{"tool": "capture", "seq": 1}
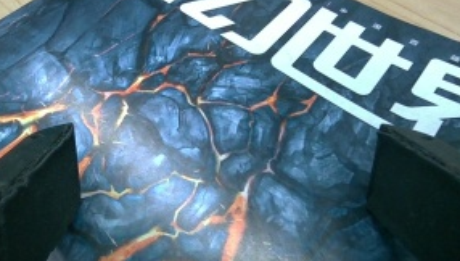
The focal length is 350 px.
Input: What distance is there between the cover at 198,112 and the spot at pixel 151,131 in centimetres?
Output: 1.7 cm.
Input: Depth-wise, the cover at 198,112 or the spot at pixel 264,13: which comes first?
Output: The cover at 198,112.
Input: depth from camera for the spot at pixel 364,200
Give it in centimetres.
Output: 10.8 cm.
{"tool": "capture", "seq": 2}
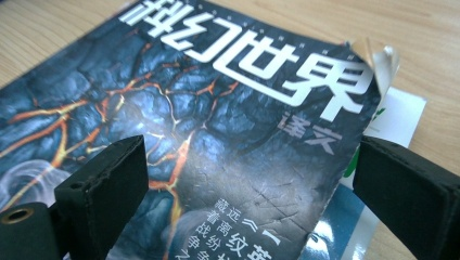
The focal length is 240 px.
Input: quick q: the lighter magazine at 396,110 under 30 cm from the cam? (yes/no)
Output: Yes.
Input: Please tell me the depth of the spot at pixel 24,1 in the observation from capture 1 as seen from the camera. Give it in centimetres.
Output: 17.8 cm.
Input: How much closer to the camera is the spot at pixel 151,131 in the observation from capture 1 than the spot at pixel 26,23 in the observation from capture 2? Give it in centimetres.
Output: 11.5 cm.
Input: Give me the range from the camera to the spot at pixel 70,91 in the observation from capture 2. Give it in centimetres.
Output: 13.7 cm.
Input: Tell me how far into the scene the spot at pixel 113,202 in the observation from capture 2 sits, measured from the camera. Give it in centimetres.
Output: 6.7 cm.
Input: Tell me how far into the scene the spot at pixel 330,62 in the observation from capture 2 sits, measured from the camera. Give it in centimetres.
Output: 13.6 cm.
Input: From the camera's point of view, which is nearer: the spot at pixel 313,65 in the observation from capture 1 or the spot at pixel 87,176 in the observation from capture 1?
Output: The spot at pixel 87,176 in the observation from capture 1.
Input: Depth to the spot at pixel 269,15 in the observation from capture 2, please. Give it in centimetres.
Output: 21.1 cm.
